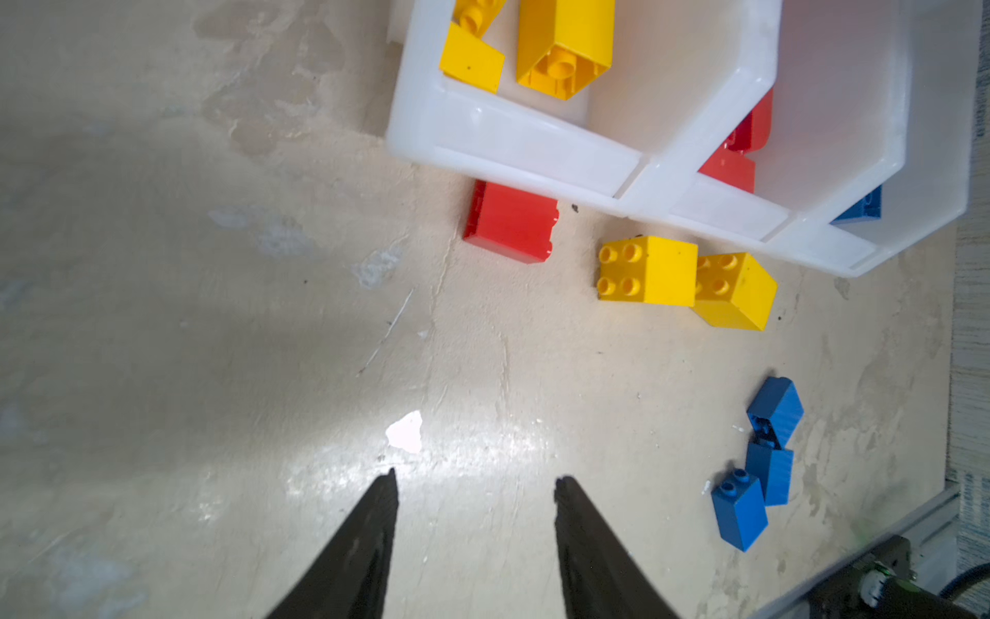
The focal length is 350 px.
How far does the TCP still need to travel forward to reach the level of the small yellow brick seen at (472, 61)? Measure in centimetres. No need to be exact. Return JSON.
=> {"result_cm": 11}
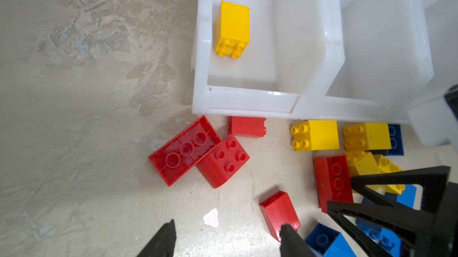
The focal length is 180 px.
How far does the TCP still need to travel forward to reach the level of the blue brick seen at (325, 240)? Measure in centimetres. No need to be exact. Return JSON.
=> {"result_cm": 7}
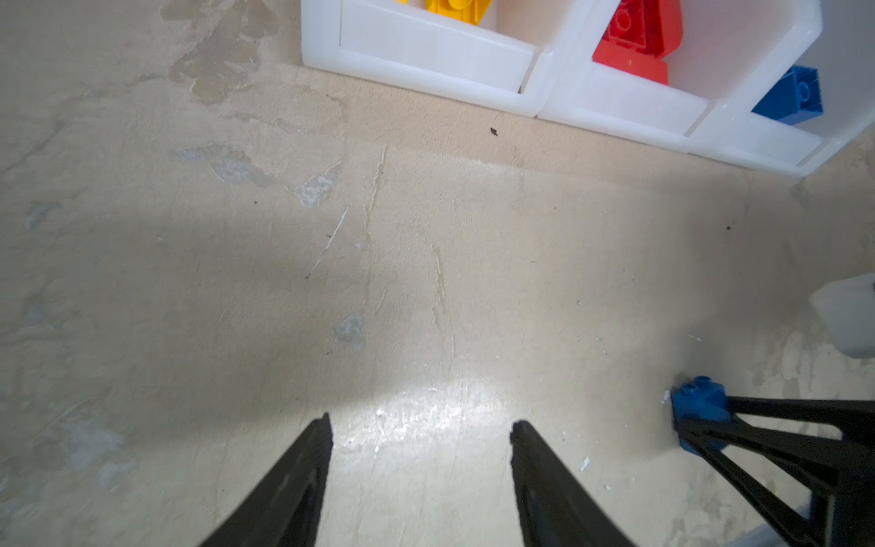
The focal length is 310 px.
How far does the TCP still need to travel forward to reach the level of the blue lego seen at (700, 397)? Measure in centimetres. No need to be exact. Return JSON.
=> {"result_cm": 8}
